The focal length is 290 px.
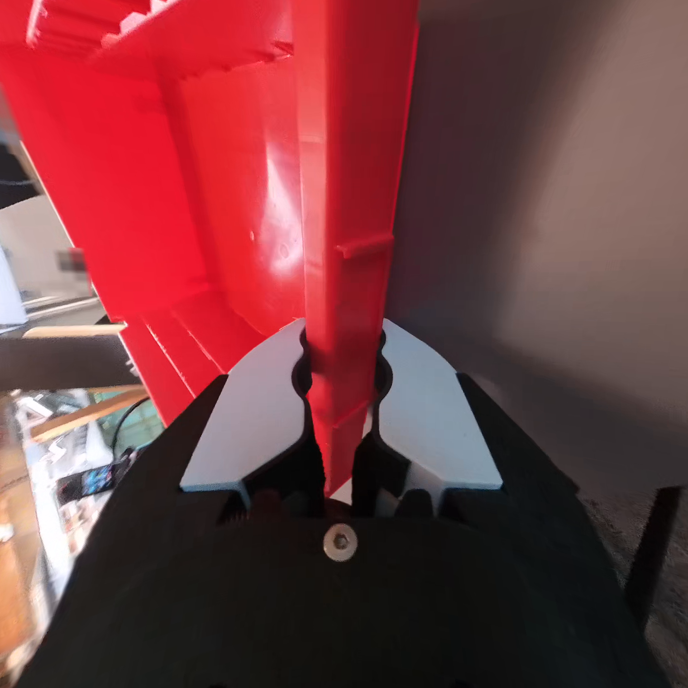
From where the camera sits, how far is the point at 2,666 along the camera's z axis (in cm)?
270.7

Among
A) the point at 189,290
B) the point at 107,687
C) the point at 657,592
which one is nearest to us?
the point at 107,687

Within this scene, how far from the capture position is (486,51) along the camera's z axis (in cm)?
7.8

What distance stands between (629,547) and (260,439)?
0.506 feet

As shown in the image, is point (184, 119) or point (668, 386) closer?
point (668, 386)

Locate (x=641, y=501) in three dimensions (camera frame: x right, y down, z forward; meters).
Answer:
(0.091, 0.048, 0.089)

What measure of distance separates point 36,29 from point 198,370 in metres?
0.215

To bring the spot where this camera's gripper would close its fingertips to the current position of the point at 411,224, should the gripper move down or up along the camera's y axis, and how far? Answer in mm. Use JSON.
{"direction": "up", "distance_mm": 38}

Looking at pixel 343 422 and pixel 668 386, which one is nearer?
pixel 668 386

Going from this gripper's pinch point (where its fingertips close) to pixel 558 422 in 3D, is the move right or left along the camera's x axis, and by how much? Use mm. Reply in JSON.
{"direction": "right", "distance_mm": 73}

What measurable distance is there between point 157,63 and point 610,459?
11.90 inches

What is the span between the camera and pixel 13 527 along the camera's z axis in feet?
10.335

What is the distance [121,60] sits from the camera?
0.184 m

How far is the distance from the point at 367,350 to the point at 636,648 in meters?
0.092

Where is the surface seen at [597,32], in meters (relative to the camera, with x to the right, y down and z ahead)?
(0.054, -0.066, 0.061)

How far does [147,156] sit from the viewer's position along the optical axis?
25.1 centimetres

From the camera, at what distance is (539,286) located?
3.43 inches

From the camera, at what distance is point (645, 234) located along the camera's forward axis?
2.60 inches

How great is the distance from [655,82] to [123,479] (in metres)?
0.139

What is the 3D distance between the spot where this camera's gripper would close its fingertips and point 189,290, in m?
0.248

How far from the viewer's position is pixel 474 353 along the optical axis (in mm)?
114

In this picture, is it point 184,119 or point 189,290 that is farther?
point 189,290

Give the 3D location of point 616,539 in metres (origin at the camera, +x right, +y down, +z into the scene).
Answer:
(0.104, 0.075, 0.110)

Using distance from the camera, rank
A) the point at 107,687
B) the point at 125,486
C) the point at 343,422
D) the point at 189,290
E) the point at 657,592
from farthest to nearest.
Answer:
the point at 189,290
the point at 657,592
the point at 343,422
the point at 125,486
the point at 107,687

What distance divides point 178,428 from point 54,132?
28.3cm

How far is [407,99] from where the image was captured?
0.076m

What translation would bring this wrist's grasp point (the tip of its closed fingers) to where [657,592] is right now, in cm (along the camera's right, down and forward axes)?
(21.3, 17.8, 5.2)
